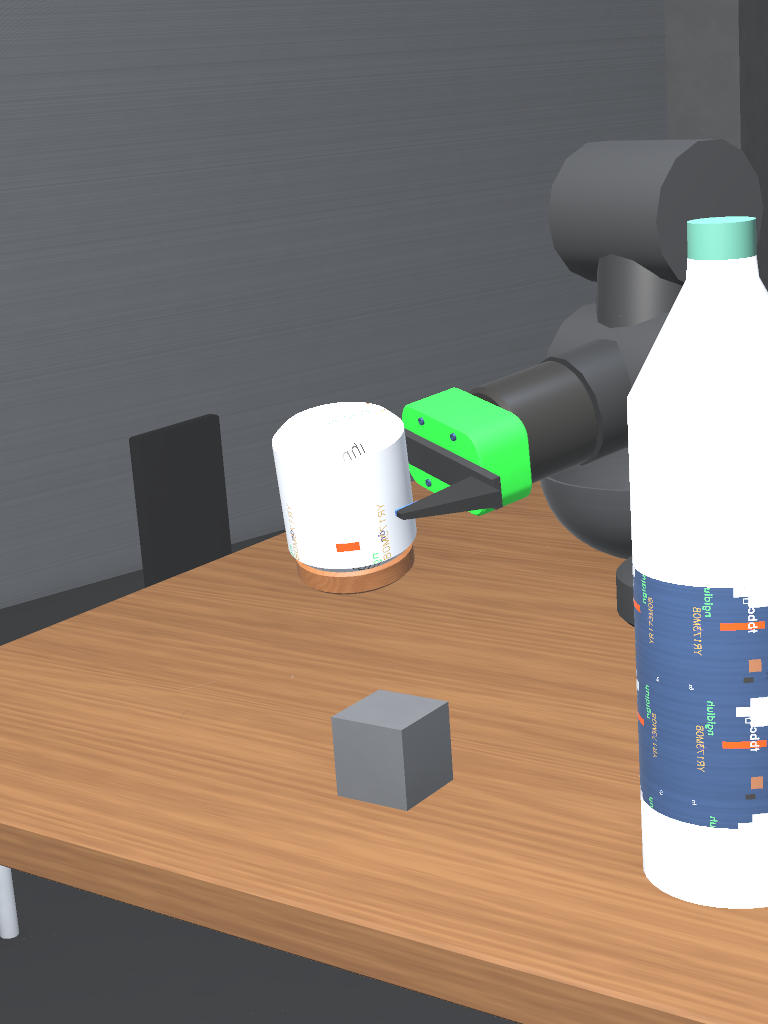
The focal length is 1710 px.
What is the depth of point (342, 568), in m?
0.994
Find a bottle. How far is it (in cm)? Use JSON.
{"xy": [704, 577], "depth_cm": 75.4}
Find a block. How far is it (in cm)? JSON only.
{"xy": [392, 749], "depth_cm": 91.5}
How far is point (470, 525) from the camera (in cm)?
148.6
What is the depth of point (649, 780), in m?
0.806
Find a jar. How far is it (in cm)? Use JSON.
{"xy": [345, 496], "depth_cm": 97.3}
